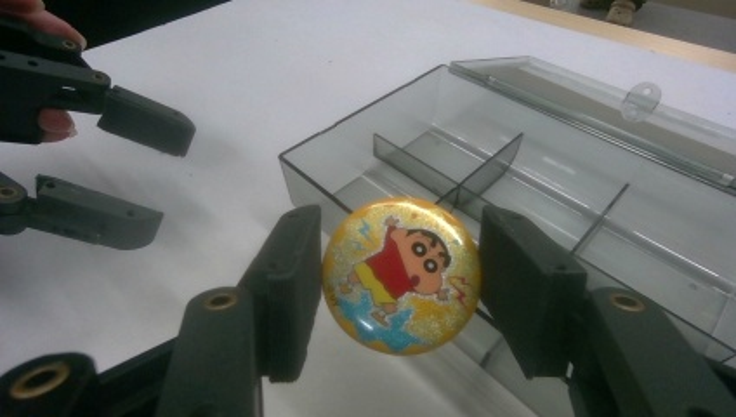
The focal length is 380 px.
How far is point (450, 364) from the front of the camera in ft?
0.507

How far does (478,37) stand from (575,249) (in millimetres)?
247

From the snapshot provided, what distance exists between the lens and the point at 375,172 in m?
0.229

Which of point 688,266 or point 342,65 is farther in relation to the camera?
point 342,65

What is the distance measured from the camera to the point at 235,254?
0.194 metres

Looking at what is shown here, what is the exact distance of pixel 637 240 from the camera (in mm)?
191

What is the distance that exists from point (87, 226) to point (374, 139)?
0.141 metres

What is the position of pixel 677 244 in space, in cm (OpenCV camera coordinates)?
(15.7, 1.8, 19.0)

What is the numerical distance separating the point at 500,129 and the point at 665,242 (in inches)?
4.06

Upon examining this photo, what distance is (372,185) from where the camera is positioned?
22.3 cm

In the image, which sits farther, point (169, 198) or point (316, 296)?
point (169, 198)

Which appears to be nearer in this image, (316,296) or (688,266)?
(316,296)

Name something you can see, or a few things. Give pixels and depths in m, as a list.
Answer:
- round yellow cartoon badge [400,271]: 0.084 m

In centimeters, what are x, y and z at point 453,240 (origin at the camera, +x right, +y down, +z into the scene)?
(2.0, 0.7, 8.7)

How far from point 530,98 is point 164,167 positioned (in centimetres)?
22.3

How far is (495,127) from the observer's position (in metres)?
0.228

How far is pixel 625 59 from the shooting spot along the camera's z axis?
320 mm

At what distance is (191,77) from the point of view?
1.037ft
